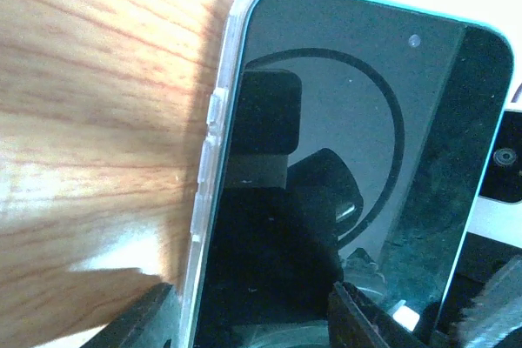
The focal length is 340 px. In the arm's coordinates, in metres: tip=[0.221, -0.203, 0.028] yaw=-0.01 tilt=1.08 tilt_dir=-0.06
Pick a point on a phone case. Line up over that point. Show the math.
Phone case: pixel (214, 147)
Spot straight below the gripper: (211, 286)
Error right in the image: about 0.013 m
Error up in the image: about 0.039 m
Image right, in the arm's axes = (cos(yaw), sin(yaw)) = (cos(-0.01), sin(-0.01)) = (1.000, -0.010)
Image up, in the arm's axes = (-sin(yaw), cos(yaw)) = (0.010, 1.000)
Move = error right * image right + error up * image up = 0.013 * (1.000, -0.010) + 0.039 * (0.010, 1.000) = (0.013, 0.039) m
New position = tip + move = (0.221, -0.203) + (0.013, 0.039) = (0.234, -0.164) m
Length of the move = sqrt(0.013^2 + 0.039^2) = 0.041 m
Already lined up (within 0.02 m)? 0.041 >= 0.02, so no
